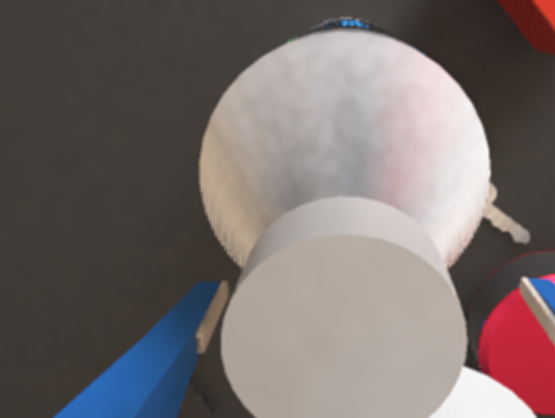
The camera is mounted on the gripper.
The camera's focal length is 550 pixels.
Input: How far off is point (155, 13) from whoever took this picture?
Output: 27.1 cm
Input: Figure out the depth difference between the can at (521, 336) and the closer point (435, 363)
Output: 20.3 cm
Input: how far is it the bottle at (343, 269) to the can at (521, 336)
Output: 24.3 cm
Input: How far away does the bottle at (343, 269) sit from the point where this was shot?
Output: 6.5 cm
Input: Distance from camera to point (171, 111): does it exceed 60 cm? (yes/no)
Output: no
